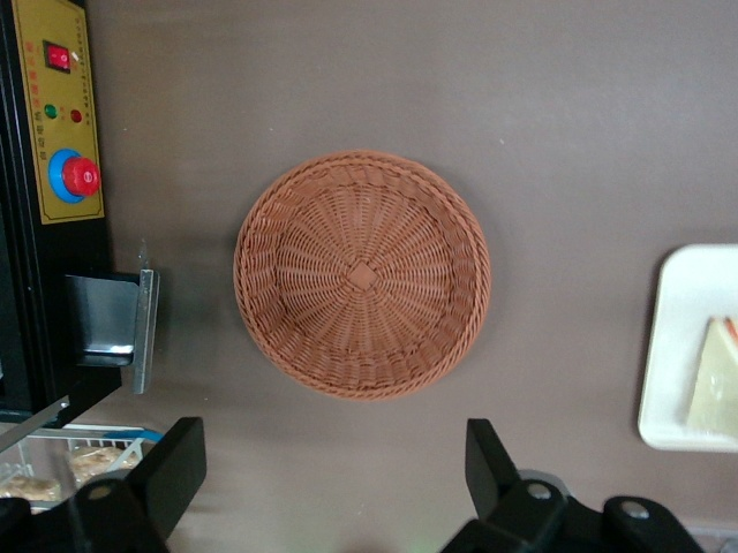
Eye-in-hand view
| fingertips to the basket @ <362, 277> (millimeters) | 386 |
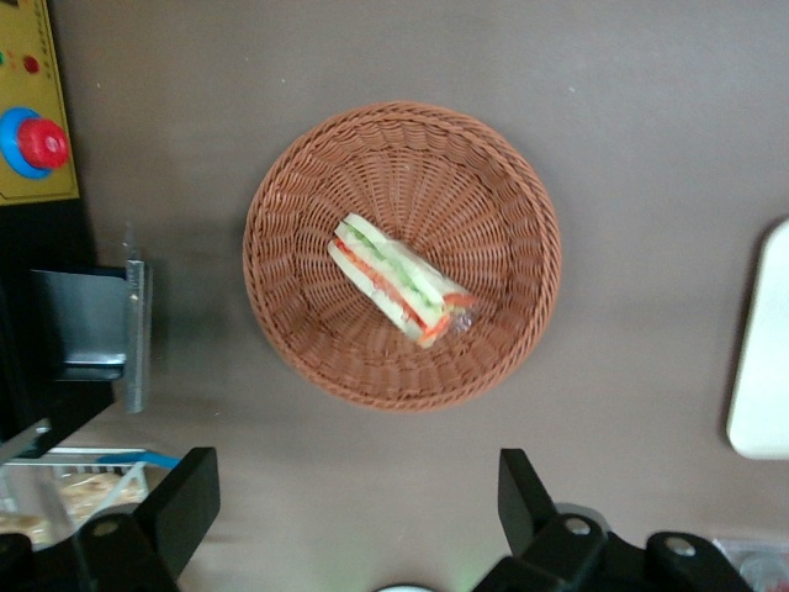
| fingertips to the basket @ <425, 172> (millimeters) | 337 |
